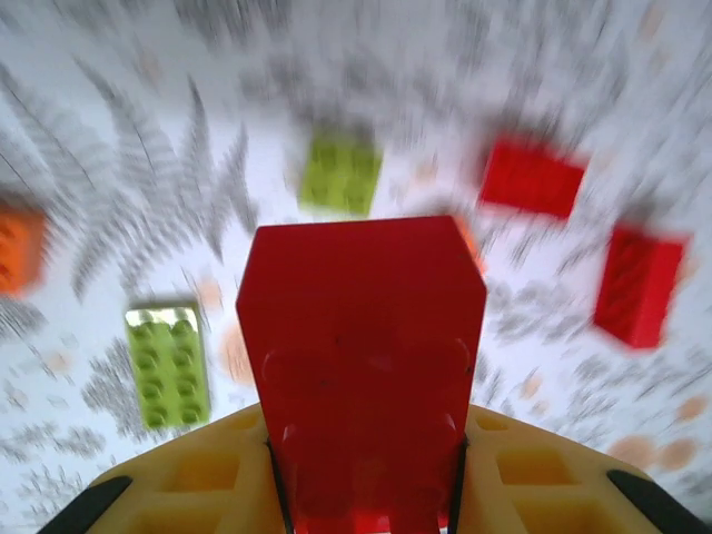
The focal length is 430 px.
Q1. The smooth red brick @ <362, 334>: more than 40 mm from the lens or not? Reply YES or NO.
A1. YES

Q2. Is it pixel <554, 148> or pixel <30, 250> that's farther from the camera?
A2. pixel <554, 148>

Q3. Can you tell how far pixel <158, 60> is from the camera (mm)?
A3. 176 mm

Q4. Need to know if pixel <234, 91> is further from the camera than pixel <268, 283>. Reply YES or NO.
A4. YES

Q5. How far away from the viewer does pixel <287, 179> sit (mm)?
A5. 200 mm

